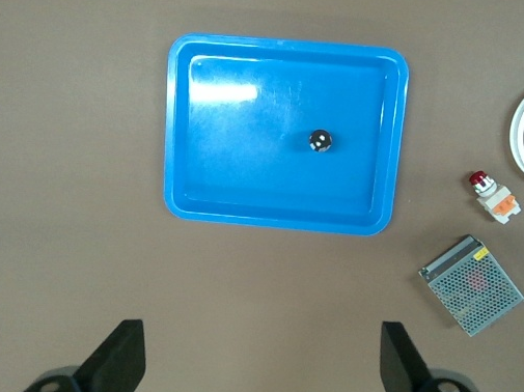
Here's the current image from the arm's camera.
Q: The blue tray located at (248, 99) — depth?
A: 592 mm
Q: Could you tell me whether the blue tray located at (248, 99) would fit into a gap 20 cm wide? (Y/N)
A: N
